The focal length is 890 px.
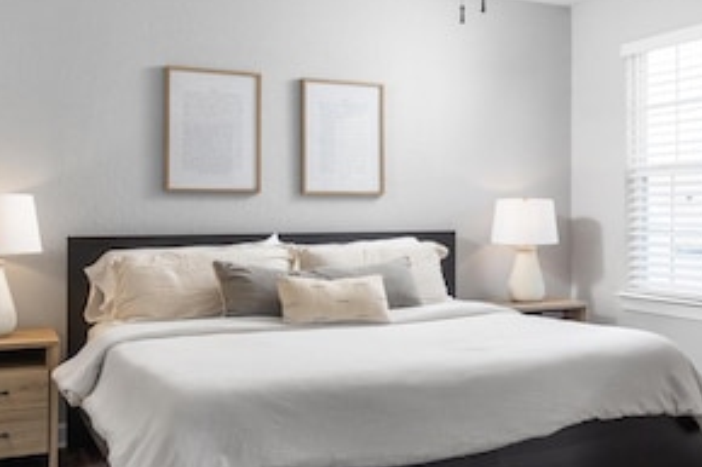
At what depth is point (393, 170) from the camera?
17.5 ft

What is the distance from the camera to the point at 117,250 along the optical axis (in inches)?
182

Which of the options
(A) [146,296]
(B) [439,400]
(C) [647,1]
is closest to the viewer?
(B) [439,400]

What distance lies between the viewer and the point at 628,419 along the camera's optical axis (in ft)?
10.5

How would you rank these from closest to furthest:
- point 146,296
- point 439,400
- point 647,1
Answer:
1. point 439,400
2. point 146,296
3. point 647,1

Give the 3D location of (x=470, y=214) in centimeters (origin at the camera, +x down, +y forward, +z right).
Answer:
(-12, 556, 76)

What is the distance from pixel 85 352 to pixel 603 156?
3.28 meters

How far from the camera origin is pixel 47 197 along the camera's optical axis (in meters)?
4.63

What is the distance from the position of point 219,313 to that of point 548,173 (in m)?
2.51

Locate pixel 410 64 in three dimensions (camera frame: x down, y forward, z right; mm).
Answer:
(-1028, 5359, 369)

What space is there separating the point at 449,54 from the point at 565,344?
2.67 meters

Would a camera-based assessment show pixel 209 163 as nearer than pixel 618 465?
No

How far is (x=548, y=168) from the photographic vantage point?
576 cm

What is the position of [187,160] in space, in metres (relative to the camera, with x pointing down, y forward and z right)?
(-0.39, 4.85, -0.84)

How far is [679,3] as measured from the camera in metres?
4.79

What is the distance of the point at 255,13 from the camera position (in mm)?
4982

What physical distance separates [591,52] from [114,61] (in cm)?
287

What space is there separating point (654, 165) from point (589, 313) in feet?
3.67

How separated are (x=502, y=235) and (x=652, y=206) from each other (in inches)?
36.2

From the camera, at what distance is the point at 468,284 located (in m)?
5.54

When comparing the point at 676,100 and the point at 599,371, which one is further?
the point at 676,100

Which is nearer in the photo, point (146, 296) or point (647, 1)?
point (146, 296)

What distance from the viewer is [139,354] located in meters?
3.43
